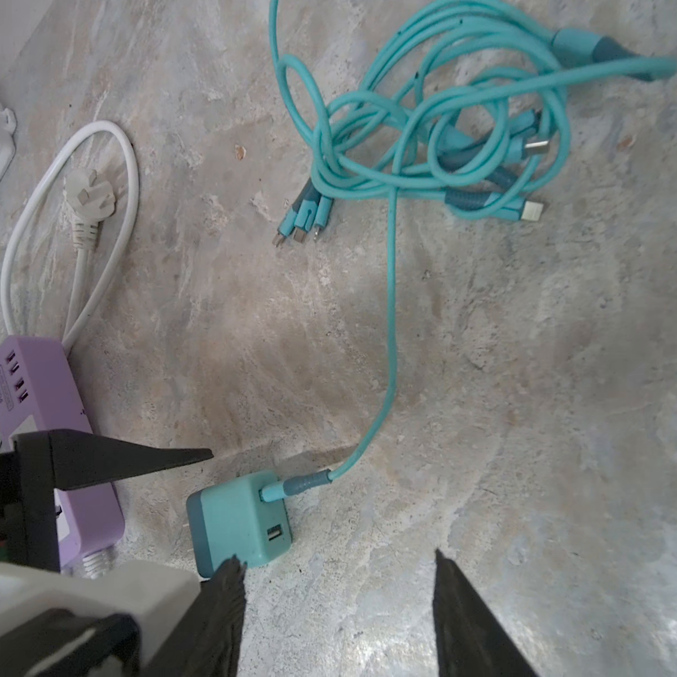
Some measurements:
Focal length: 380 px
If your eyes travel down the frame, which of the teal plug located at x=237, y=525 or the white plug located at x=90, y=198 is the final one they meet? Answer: the teal plug
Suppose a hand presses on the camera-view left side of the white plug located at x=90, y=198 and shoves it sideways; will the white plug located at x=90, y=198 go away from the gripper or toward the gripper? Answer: toward the gripper
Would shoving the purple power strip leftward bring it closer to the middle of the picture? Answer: no
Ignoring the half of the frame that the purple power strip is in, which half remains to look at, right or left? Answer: right
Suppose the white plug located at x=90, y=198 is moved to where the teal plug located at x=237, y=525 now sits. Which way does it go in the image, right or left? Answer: right
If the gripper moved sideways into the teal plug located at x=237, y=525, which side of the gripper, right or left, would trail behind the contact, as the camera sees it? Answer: right
